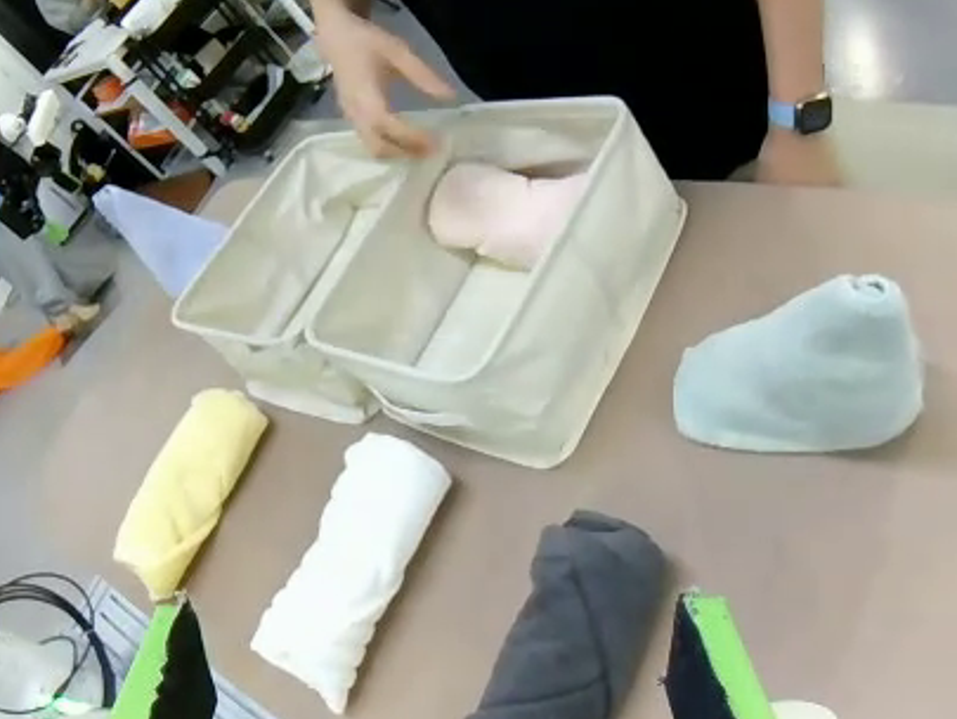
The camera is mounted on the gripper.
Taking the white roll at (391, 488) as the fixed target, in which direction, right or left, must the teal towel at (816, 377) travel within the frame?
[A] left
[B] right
[A] left
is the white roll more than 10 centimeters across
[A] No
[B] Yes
[A] No
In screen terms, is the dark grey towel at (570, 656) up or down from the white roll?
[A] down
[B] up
[A] down
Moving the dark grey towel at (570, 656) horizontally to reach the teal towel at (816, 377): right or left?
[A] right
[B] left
[A] right
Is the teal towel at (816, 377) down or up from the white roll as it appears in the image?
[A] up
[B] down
[A] up
